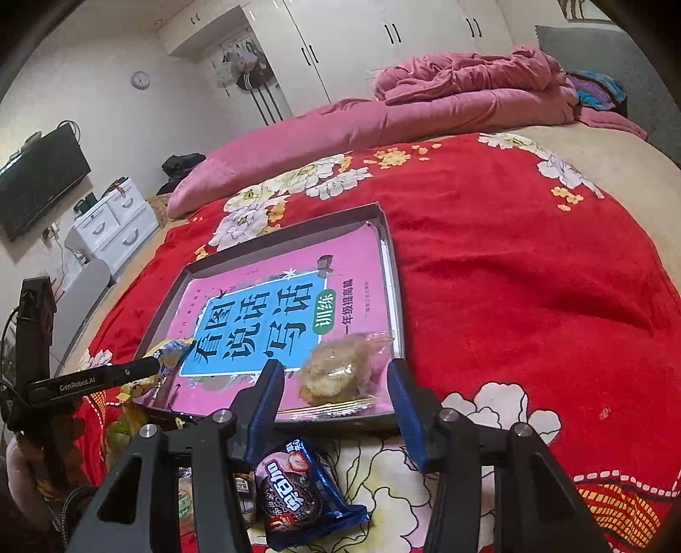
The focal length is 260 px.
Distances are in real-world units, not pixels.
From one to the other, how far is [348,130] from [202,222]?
0.411 meters

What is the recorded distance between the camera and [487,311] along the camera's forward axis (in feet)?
0.565

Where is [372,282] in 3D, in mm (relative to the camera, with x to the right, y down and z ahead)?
(31, -13, 232)

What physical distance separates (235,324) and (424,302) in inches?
7.44

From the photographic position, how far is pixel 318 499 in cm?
10.7

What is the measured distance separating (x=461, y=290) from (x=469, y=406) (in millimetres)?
96

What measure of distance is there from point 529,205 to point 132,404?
45.7cm

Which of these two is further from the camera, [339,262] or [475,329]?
[339,262]

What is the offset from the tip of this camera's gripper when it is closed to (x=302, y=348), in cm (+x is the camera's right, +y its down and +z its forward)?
(-3.0, 0.6, 8.3)

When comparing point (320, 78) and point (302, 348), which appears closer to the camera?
point (302, 348)

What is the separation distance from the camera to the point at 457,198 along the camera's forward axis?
0.858ft

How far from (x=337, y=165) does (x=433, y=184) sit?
229 mm

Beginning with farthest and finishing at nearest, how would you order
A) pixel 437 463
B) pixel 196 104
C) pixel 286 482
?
pixel 196 104 > pixel 286 482 > pixel 437 463

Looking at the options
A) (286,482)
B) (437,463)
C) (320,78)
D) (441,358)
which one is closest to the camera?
(437,463)

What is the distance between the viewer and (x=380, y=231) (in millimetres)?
267

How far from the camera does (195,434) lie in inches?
2.54

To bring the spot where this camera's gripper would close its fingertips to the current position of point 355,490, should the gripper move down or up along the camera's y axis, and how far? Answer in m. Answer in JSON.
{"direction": "down", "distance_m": 0.075}

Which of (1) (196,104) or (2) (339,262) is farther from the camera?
(1) (196,104)

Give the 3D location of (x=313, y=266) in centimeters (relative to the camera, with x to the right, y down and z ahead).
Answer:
(-2.6, -3.4, 28.2)

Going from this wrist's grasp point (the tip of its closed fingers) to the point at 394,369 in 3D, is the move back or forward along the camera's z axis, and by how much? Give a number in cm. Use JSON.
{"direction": "back", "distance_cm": 2.1}

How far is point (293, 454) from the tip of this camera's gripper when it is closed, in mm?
61

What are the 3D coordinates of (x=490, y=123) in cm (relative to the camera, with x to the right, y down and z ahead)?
(40.0, -45.6, 48.0)

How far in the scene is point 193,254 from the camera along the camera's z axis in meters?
0.439

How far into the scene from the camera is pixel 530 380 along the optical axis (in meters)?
0.120

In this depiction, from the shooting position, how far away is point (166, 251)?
0.524 meters

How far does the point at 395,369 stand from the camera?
107mm

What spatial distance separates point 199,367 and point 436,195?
32.8 cm
